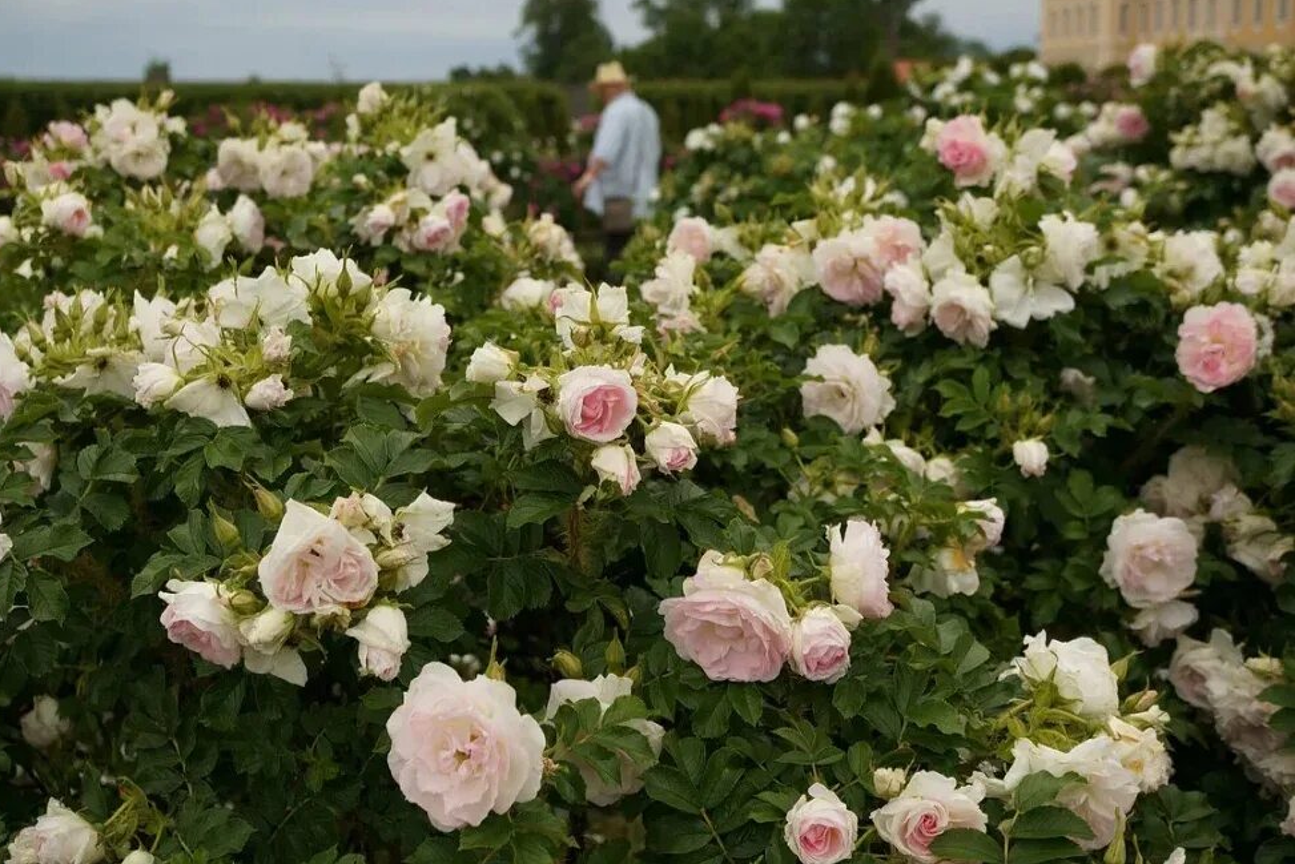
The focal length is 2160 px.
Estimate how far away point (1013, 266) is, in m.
1.532
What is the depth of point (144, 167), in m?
1.779
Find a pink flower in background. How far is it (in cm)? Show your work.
Pixel: (1217, 345)
Edge pixels: (1193, 385), (1241, 305)
Span in the image = sqrt((1241 - 1193)^2 + (385 - 305)^2) = 93 px
Actual span: about 6.7 cm
Distance = focal length * actual span / span in the image = 2160 * 6.7 / 93 = 155.6 cm
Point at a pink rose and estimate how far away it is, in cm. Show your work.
Pixel: (463, 747)
Edge pixels: (407, 688), (517, 803)
Span in the image = sqrt((517 - 407)^2 + (803 - 688)^2) = 159 px
Actual span: about 9.0 cm
Distance = focal length * actual span / span in the image = 2160 * 9.0 / 159 = 122.3 cm
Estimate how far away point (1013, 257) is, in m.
1.532
